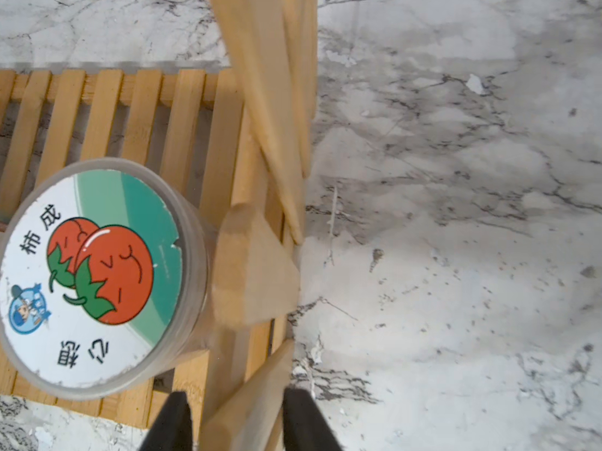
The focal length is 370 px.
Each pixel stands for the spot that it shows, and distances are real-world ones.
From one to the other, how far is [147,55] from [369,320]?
9.28 inches

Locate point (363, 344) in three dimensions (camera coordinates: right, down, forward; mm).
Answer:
(32, 62, 220)

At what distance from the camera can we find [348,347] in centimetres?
21.9

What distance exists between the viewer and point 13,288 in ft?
0.362

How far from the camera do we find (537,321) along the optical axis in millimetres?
223

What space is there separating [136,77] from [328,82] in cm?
13.0

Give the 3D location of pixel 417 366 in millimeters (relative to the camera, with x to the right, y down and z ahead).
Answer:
(59, 70, 218)

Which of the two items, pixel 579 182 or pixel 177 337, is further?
pixel 579 182

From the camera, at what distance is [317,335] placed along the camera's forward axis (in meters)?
0.220

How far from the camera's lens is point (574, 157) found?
23.8cm

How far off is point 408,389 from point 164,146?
0.191 m

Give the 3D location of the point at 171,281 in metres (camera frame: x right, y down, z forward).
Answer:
(-0.043, 0.017, 0.114)

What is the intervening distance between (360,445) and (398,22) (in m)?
0.245

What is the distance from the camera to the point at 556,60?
25.1 cm

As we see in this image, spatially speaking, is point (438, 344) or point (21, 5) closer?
point (438, 344)

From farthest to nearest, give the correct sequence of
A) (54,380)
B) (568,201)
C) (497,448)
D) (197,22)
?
(197,22), (568,201), (497,448), (54,380)

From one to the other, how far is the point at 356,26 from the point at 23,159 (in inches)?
9.78

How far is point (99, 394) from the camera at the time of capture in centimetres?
10.9

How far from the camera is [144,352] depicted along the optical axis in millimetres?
111

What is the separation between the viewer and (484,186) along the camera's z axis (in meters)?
0.236

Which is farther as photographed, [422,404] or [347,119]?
[347,119]

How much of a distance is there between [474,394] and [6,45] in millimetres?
414

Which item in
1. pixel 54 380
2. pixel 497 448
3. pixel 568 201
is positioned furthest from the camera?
pixel 568 201
